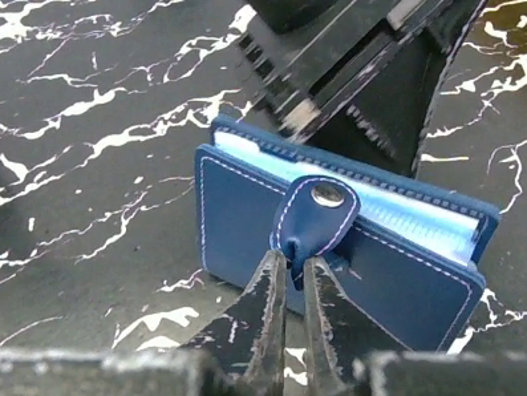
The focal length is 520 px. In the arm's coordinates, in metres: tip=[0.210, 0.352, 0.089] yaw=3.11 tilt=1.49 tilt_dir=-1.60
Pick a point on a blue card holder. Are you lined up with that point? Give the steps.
Blue card holder: pixel (405, 242)
Spot straight below the gripper: (296, 270)
Gap right in the image ≈ 0.031 m
Gap up in the image ≈ 0.007 m
Image right, in the arm's axes = (cos(yaw), sin(yaw)) = (cos(3.11), sin(3.11)) = (-1.000, 0.032)
Image up, in the arm's axes = (-sin(yaw), cos(yaw)) = (-0.032, -1.000)
Move = gap right × image right + gap up × image up = 0.031 × (-1.000, 0.032) + 0.007 × (-0.032, -1.000) = (-0.031, -0.006) m
Target = tip + move = (0.210, 0.352) + (-0.031, -0.006) = (0.179, 0.346) m
Length of the move = √((-0.031)² + (-0.006)²) = 0.032 m
Lined up (within 0.02 m)? 0.032 ≥ 0.02, so no
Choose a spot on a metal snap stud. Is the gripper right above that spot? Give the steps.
Metal snap stud: pixel (328, 196)
Spot straight below the gripper: (296, 270)
Gap right in the image ≈ 0.010 m
Gap up in the image ≈ 0.015 m
Image right, in the arm's axes = (cos(yaw), sin(yaw)) = (cos(3.11), sin(3.11)) = (-1.000, 0.032)
Image up, in the arm's axes = (-sin(yaw), cos(yaw)) = (-0.032, -1.000)
Move = gap right × image right + gap up × image up = 0.010 × (-1.000, 0.032) + 0.015 × (-0.032, -1.000) = (-0.010, -0.015) m
Target = tip + move = (0.210, 0.352) + (-0.010, -0.015) = (0.200, 0.337) m
Length of the move = √((-0.010)² + (-0.015)²) = 0.018 m
Lined up (within 0.02 m)? 0.018 < 0.02, so yes
